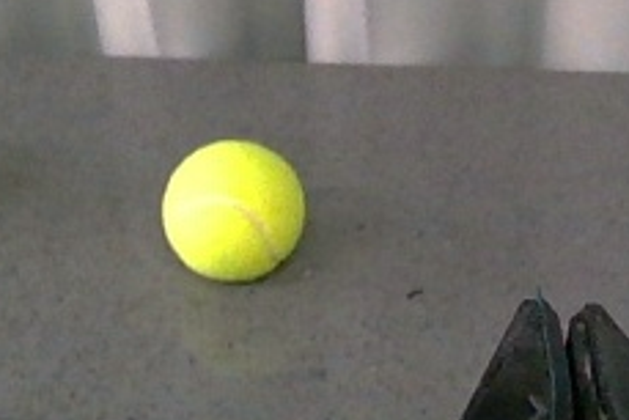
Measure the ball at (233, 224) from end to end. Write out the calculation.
True size ~ 6.7 cm
Opposite edges: (233, 141), (233, 281)
Size in pixels = 281 - 141 = 140 px
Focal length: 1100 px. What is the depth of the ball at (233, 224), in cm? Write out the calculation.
Depth = focal length * true size / size in pixels = 1100 * 6.7 / 140 = 52.6 cm
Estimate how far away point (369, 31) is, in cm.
72.2
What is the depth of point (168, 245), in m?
0.558
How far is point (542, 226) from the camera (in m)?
0.576
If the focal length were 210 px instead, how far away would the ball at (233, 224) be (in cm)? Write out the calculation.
Depth = focal length * true size / size in pixels = 210 * 6.7 / 140 = 10.1 cm
